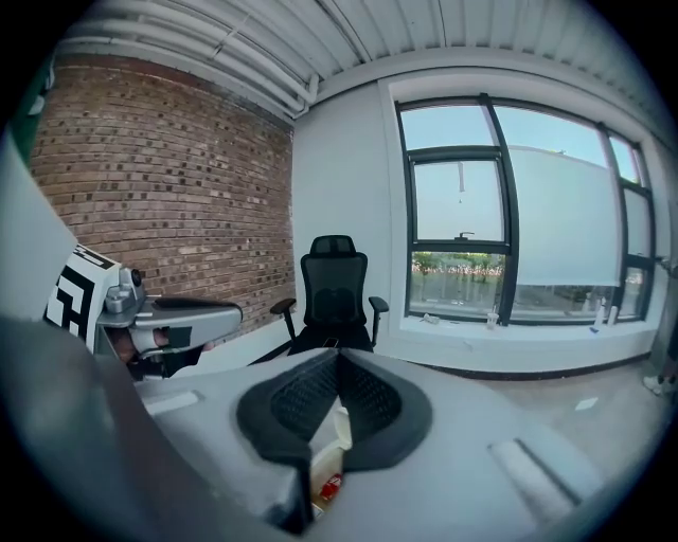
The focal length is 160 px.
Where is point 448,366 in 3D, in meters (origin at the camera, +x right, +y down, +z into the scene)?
(0.873, 0.775, 1.028)

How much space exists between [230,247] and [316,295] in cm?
77.1

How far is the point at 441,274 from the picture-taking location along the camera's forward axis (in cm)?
129.8

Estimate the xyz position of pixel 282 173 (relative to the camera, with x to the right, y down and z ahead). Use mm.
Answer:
(-596, -1008, 1440)

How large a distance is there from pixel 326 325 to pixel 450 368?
3.550 ft

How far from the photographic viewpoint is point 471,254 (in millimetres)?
1141

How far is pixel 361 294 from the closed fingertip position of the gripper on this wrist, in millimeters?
1110

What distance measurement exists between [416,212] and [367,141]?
0.764 metres

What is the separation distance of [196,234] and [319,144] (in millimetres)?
1379

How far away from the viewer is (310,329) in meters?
1.151

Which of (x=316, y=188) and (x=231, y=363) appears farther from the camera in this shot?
(x=316, y=188)

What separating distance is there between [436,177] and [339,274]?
1.220m

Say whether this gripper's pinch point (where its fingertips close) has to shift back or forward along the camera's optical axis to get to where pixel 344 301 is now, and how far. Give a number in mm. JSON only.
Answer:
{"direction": "forward", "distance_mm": 1084}

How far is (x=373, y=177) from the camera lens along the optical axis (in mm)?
1175

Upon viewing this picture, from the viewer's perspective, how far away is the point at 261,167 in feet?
4.023

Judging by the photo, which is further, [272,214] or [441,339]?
[272,214]

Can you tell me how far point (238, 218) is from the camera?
3.676 ft

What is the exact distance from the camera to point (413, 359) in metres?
1.170

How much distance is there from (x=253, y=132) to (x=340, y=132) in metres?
0.809

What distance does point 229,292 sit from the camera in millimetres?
1092

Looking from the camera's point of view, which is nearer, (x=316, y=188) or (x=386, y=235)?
(x=386, y=235)

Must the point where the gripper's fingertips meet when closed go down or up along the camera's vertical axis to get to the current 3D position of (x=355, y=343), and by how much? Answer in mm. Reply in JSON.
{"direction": "down", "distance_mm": 406}

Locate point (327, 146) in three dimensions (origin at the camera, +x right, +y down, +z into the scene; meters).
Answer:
(-0.121, -1.210, 1.320)

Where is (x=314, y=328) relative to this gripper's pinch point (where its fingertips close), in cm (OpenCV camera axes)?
(-19.3, 39.0, 106.5)

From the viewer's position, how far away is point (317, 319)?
47.38 inches
